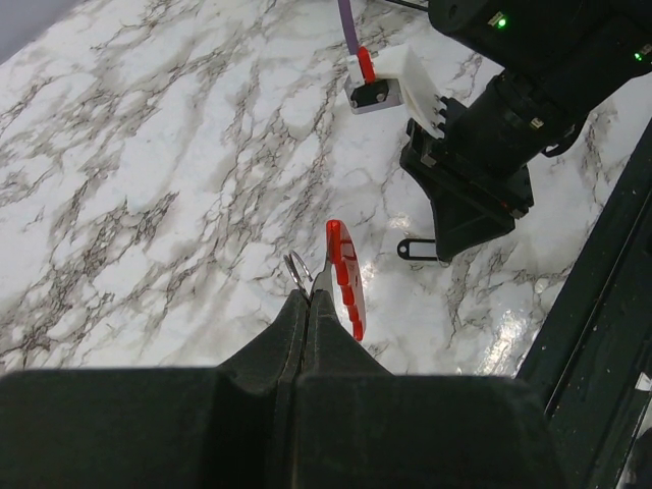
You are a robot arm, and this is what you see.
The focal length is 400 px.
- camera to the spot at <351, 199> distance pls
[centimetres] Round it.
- 42 cm
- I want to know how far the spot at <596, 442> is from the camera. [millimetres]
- 324 mm
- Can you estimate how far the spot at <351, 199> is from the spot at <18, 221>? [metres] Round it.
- 0.36 m
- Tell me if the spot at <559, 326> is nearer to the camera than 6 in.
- No
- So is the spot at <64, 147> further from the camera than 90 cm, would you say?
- No
